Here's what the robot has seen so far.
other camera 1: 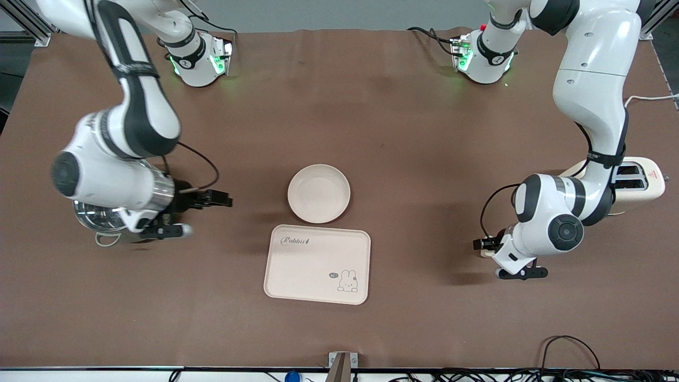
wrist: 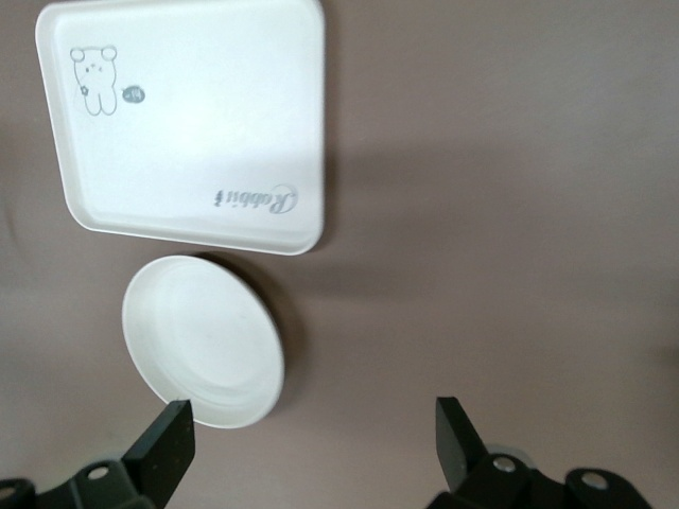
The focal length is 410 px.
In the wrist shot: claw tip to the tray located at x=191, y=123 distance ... 31.7 cm
